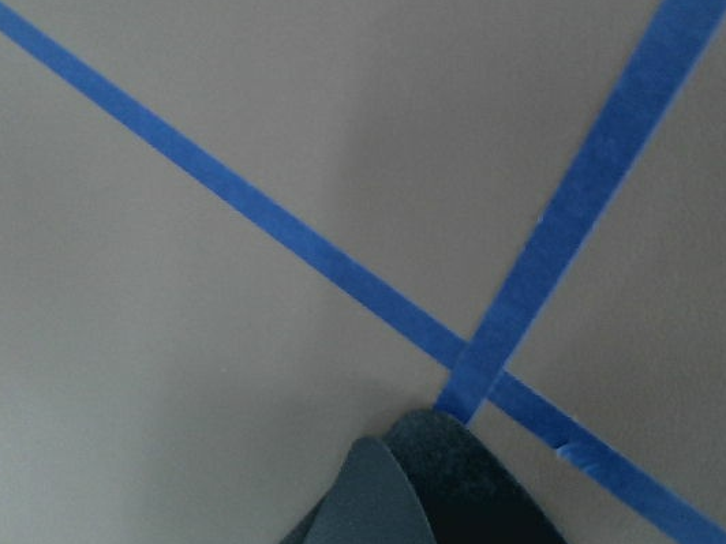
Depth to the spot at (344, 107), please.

Approx. 0.152 m

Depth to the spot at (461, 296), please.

Approx. 0.151 m

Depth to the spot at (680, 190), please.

Approx. 0.118 m

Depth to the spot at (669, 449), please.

Approx. 0.134 m

